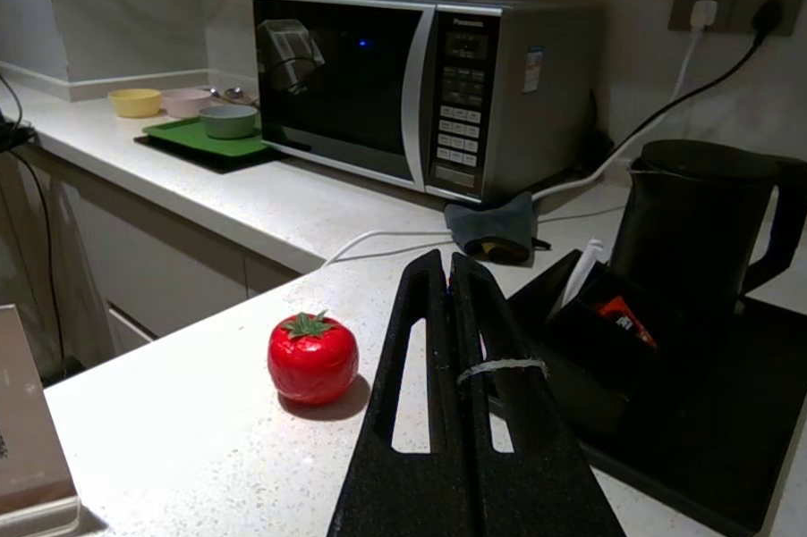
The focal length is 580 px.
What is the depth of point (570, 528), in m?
0.071
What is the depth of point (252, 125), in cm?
113.4
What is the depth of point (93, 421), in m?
0.473
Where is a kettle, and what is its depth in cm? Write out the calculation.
Location: (703, 182)
Edge pixels: (692, 316), (728, 146)
Size in pixels = sqrt((728 - 692)^2 + (316 - 146)^2) = 174 px
True size ≈ 16.1 cm
Distance = focal length * true size / size in pixels = 580 * 16.1 / 174 = 53.7 cm
